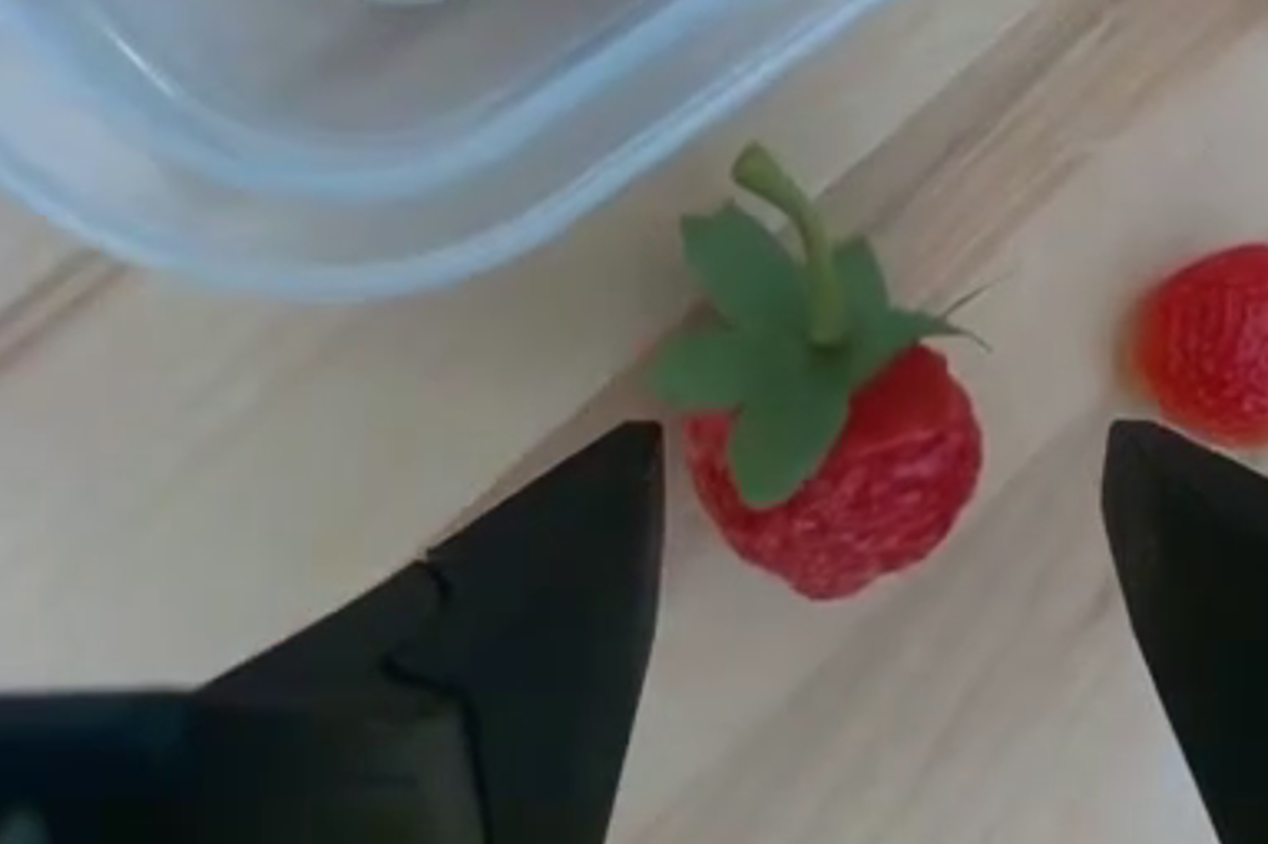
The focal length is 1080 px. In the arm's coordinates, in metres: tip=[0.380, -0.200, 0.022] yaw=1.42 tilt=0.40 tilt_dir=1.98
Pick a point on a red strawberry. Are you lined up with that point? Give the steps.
Red strawberry: at (839, 455)
Going straight down, the gripper lands at: (889, 473)
Gap right in the picture ≈ -0.005 m
Gap up in the picture ≈ 0.002 m
Picture right, in the arm's axes = (cos(yaw), sin(yaw)) = (cos(1.42), sin(1.42)) = (0.150, 0.989)
Picture up, in the arm's axes = (-sin(yaw), cos(yaw)) = (-0.989, 0.150)
Move = gap right × picture right + gap up × picture up = -0.005 × (0.150, 0.989) + 0.002 × (-0.989, 0.150) = (-0.003, -0.005) m
Target = tip + move = (0.380, -0.200) + (-0.003, -0.005) = (0.377, -0.205) m
Distance to move = √((-0.003)² + (-0.005)²) = 0.006 m
Lined up (within 0.02 m)? 0.006 < 0.02, so yes
